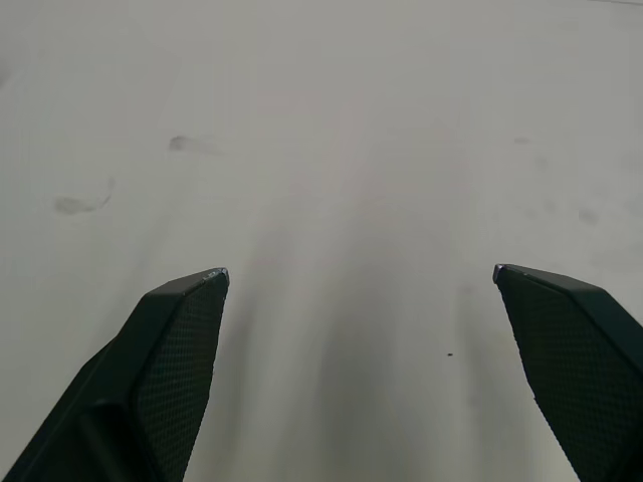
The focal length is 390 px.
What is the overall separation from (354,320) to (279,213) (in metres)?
0.05

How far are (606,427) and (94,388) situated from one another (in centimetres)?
7.9

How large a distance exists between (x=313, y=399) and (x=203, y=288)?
0.187 feet

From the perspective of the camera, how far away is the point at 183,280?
0.283 ft

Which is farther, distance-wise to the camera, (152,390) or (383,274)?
(383,274)

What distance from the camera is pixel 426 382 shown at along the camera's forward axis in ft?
0.39

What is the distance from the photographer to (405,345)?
0.411 ft

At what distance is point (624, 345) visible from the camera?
0.06 m

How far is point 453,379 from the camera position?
0.12 m

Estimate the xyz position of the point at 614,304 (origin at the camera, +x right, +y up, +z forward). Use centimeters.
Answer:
(5.1, -1.1, 6.8)

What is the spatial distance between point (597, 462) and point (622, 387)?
0.048ft

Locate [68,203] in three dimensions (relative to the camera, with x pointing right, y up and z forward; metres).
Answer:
(-0.106, 0.017, 0.164)

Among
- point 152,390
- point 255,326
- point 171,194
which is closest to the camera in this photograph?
point 152,390

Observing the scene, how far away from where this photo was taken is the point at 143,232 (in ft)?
0.51

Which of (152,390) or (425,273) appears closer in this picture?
(152,390)

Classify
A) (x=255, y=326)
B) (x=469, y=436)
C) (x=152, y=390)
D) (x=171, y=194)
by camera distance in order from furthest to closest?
(x=171, y=194) > (x=255, y=326) > (x=469, y=436) > (x=152, y=390)

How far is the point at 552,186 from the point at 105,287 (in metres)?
0.17

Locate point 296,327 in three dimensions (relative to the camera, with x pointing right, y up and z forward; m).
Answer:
(-0.008, -0.028, 0.131)

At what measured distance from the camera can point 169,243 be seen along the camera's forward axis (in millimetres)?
150

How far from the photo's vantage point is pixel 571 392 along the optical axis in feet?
0.23

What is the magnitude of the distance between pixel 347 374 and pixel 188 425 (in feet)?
0.19

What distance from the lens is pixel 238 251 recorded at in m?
0.15

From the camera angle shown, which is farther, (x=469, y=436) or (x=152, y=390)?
(x=469, y=436)
